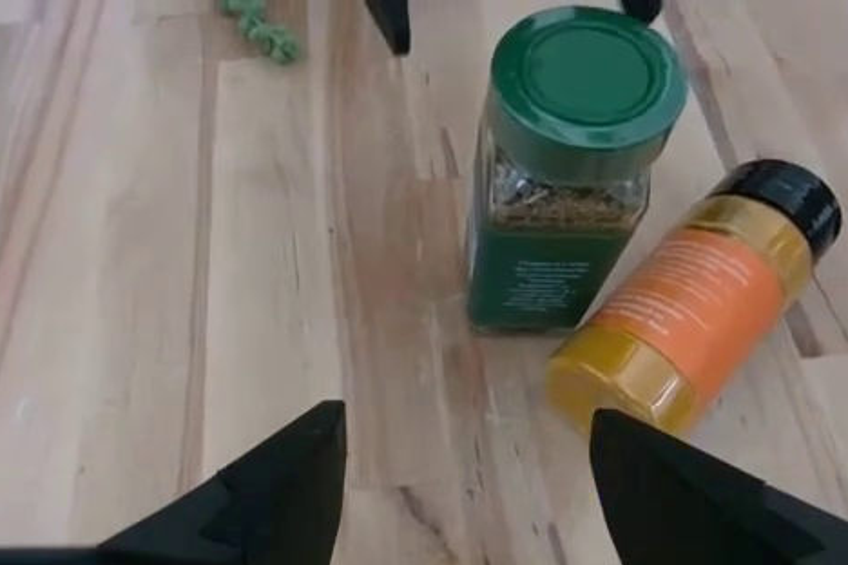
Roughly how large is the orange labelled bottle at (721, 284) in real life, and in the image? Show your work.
Real size ~ 11.6 cm
Opposite edges: (583, 432), (820, 180)
Apparent size = sqrt((820 - 583)**2 + (432 - 180)**2) = 346 px
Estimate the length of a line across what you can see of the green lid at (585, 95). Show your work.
Real size ~ 4.3 cm
Opposite edges: (490, 95), (685, 95)
Apparent size = 685 - 490 = 195 px
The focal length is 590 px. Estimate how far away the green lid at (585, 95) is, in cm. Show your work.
Distance = focal length * real size / apparent size = 590 * 4.3 / 195 = 13.0 cm
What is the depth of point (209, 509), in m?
0.065
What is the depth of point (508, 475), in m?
0.202
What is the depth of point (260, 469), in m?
0.075
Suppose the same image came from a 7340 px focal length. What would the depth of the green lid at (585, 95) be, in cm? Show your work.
Distance = focal length * real size / apparent size = 7340 * 4.3 / 195 = 161.9 cm
